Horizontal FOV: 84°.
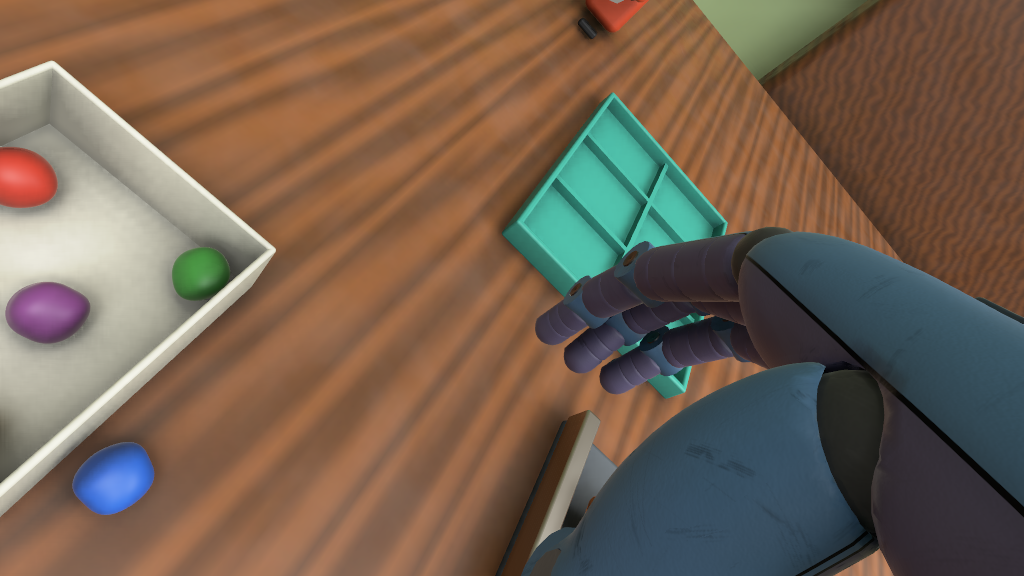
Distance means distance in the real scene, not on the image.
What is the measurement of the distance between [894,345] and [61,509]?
0.255 m

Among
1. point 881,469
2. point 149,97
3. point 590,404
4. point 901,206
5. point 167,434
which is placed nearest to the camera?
point 881,469

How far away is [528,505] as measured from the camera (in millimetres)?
318

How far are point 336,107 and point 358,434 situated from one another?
0.203 m

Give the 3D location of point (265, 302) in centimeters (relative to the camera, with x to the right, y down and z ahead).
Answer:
(-12.0, 0.7, 27.6)

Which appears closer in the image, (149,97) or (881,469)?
(881,469)

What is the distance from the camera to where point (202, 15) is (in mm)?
322

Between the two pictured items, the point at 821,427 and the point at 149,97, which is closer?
the point at 821,427

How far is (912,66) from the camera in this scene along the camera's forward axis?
86.6 cm

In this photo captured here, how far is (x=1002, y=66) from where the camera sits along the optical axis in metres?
0.824

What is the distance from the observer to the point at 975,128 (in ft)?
2.896

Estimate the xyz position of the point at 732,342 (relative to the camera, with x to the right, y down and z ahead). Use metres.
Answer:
(0.072, 0.018, 0.186)

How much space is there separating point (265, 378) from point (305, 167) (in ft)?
0.412

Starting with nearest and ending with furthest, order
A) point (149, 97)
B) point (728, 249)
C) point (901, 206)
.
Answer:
point (728, 249)
point (149, 97)
point (901, 206)

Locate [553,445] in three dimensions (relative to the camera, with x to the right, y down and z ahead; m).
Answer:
(0.025, 0.096, 0.347)

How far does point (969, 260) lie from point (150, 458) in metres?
1.238

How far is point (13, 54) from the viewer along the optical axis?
25.3 cm

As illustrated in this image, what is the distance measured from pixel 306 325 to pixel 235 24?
19.0 cm

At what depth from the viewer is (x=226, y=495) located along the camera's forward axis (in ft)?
0.765

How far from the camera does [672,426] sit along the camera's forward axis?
3.59 inches

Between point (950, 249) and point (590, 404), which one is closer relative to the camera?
point (590, 404)

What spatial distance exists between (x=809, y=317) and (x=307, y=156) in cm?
29.7

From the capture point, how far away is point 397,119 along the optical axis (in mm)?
383
